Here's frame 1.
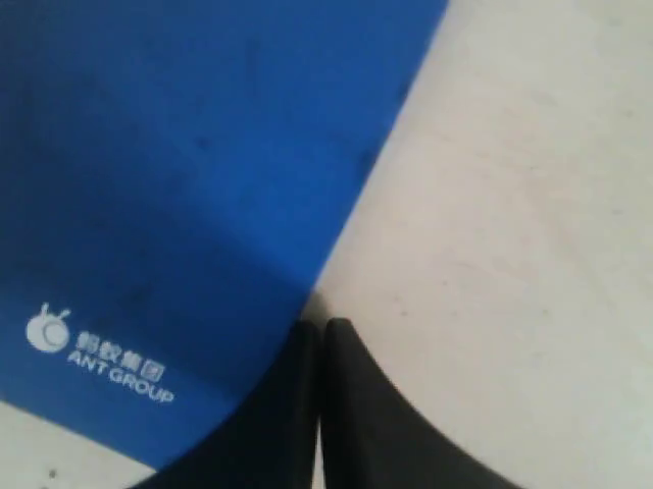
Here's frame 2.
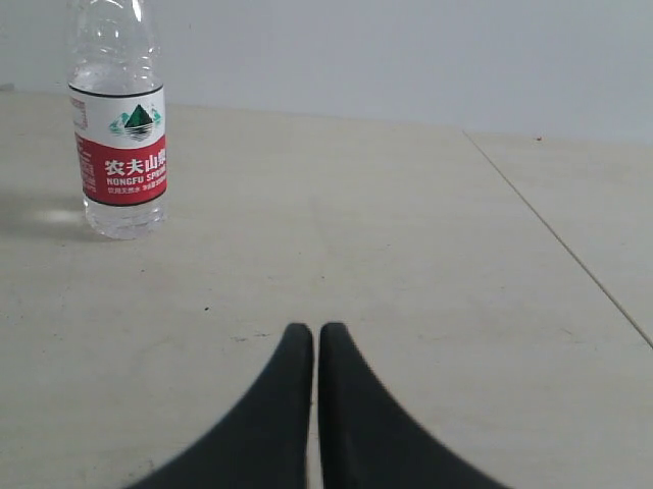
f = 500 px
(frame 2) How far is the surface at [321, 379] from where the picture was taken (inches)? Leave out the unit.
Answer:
4.2
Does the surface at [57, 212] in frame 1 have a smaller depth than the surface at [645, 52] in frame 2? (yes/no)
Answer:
yes
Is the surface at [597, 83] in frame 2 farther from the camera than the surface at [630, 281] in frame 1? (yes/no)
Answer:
yes
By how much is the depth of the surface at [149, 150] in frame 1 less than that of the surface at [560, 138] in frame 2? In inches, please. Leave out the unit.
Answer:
24.5
